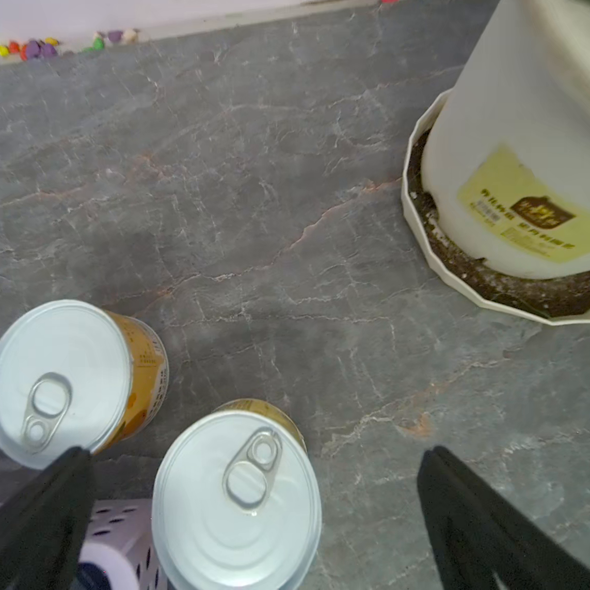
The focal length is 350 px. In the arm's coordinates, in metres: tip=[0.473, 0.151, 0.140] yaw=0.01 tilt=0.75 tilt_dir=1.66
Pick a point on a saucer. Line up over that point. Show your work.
Saucer: pixel (549, 303)
Going straight down, the gripper lands at: (265, 433)
Offset right in the image ≈ 0.173 m
Offset up in the image ≈ 0.064 m
Image right, in the arm's axes = (cos(yaw), sin(yaw)) = (cos(0.01), sin(0.01)) = (1.000, 0.010)
Image up, in the arm's axes = (-sin(yaw), cos(yaw)) = (-0.010, 1.000)
Move = offset right × image right + offset up × image up = 0.173 × (1.000, 0.010) + 0.064 × (-0.010, 1.000) = (0.172, 0.066) m
New position = tip + move = (0.473, 0.151) + (0.172, 0.066) = (0.645, 0.217) m
Distance to move = √(0.172² + 0.066²) = 0.184 m
Lined up before moving (within 0.02 m)? 0.184 ≥ 0.02, so no
